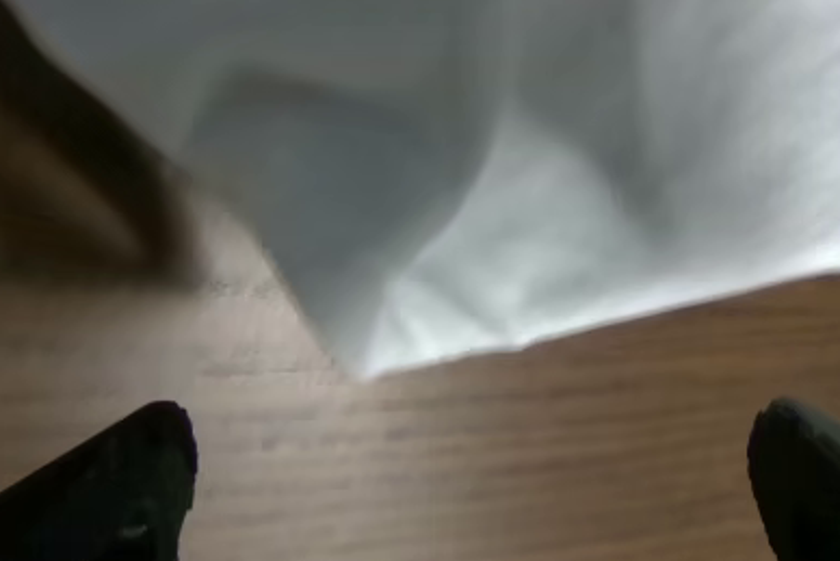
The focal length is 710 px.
Prompt: Give the along-axis distance from the fingertip plane to the white cloth located at <596, 59>. Measure in millimetres. Just the number.
Response: 40

Prompt: With a tolerance of 20 mm, is the gripper pointed at the white cloth located at <596, 59>? (Y/N)
Response: N

